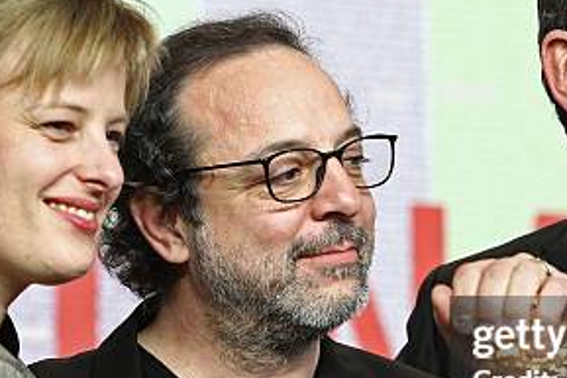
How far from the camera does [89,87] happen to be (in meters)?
4.73

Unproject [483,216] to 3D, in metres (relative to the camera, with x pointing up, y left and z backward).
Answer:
(-0.06, -0.42, -8.77)

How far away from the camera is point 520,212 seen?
28.9 ft

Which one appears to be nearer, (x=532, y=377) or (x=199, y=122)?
(x=532, y=377)

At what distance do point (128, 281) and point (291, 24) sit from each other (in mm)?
561

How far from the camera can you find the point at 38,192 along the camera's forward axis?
4688 millimetres

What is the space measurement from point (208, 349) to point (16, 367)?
1489mm

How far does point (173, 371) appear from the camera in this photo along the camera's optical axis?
19.1ft

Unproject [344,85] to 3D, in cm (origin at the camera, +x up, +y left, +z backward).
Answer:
(21, -12, -849)

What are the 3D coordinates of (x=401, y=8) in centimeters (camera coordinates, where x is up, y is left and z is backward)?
(38, -25, -874)

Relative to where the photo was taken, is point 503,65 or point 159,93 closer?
point 159,93

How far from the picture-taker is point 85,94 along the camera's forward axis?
15.5 feet

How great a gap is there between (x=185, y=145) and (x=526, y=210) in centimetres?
299

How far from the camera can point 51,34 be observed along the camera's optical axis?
15.3 feet

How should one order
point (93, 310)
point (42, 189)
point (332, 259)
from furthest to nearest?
point (93, 310), point (332, 259), point (42, 189)

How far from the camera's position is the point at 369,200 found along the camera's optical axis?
5.75m

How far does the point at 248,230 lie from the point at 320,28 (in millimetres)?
2847

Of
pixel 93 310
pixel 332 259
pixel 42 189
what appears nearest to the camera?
pixel 42 189

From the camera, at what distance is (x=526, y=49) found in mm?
8863

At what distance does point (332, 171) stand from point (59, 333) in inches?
101

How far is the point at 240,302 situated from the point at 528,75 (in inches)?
127

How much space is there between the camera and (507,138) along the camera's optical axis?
884 cm

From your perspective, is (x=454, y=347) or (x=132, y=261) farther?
(x=132, y=261)
